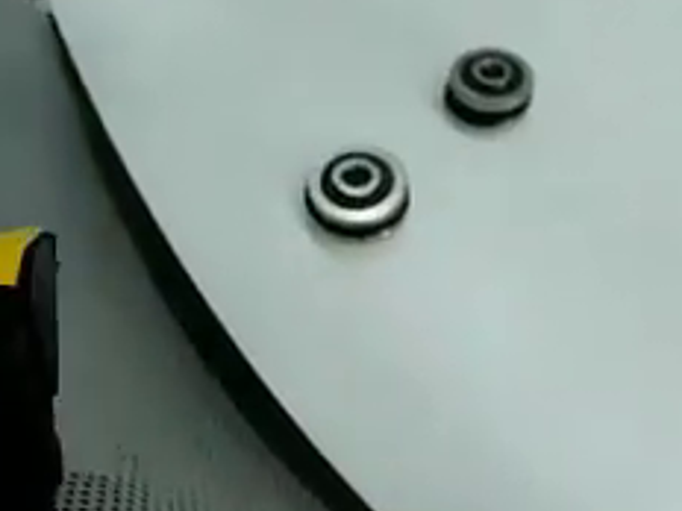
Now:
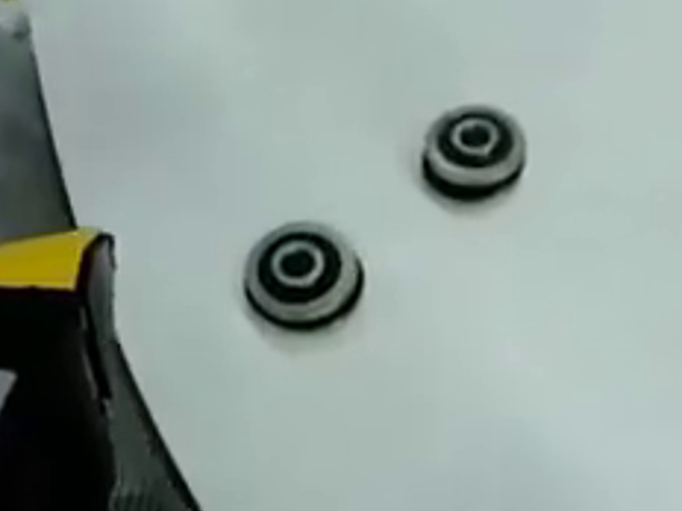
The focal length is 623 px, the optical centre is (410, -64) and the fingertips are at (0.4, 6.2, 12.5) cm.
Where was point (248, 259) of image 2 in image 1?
[309, 173]
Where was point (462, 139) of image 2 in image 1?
[482, 73]
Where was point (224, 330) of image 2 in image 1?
[287, 238]
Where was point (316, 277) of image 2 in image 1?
[372, 189]
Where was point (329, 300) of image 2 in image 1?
[383, 209]
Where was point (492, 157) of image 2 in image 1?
[507, 88]
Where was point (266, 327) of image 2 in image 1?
[324, 236]
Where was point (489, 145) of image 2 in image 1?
[504, 79]
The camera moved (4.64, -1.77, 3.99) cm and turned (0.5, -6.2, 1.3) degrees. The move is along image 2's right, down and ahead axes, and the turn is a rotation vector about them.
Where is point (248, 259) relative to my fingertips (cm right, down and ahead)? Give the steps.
In image 1: (309, 173)
Lens distortion: too large to triangulate
Estimated depth ≈ 20.2 cm
Right of the camera ≈ -6.0 cm
Down from the camera ≈ 11.9 cm
From the fingertips = (right, down, depth) - fingertips = (-6.0, 11.9, 20.2) - (0.4, 6.2, 12.5) = (-6.4, 5.7, 7.7) cm
Between the fingers? no
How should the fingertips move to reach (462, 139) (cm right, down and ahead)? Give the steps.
In image 1: (482, 73)
Lens distortion: small
With the camera's turn undone = (482, 73) rotated by (-0.5, 6.2, -1.3) degrees = (555, 79)
Disparity in x = 555 - 462 = 93 px
Pixels from centre = 555 - 410 = 145 px
Depth = (focal length × move right - pixels from centre × move ahead) / disparity = (623 × 4.64 - 145 × 3.99) / 93 = (2890.72 - 578.55) / 93 = 2312.17 / 93 = 24.9 cm
Right of the camera ≈ 2.2 cm
Down from the camera ≈ 8.4 cm
From the fingertips = (right, down, depth) - fingertips = (2.2, 8.4, 24.9) - (0.4, 6.2, 12.5) = (1.8, 2.2, 12.4) cm
Between the fingers? no
